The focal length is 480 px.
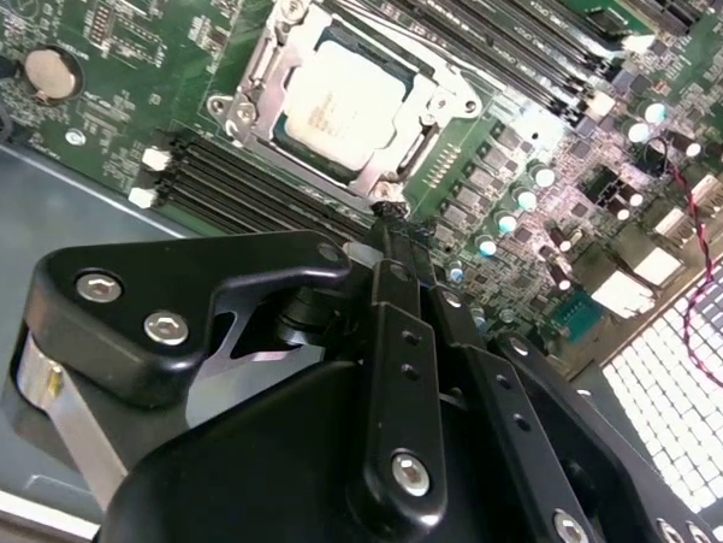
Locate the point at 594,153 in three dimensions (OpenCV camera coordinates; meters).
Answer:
(0.104, -0.053, 0.212)

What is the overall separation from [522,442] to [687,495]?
134mm

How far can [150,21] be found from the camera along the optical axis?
0.630 feet

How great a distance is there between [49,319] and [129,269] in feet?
0.047

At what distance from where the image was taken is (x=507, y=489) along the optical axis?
0.231 feet

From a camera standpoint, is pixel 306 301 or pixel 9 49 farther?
pixel 9 49

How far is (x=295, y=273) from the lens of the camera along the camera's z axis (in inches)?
3.97

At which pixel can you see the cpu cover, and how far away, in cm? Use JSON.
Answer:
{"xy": [261, 72], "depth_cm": 19.5}

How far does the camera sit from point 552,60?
0.626ft

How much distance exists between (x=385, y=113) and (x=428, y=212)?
5.3 cm

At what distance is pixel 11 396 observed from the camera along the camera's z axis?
0.081 metres

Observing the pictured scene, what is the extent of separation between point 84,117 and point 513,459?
8.88 inches

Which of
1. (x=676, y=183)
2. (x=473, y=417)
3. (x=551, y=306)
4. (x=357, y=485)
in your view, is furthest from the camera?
(x=551, y=306)

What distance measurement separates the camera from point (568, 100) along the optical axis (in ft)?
0.640

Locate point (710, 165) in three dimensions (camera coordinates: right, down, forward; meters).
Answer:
(0.151, -0.046, 0.204)

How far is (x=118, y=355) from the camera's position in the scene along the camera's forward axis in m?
0.066

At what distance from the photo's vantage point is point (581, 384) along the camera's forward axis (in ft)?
0.760

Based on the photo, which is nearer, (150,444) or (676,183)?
(150,444)
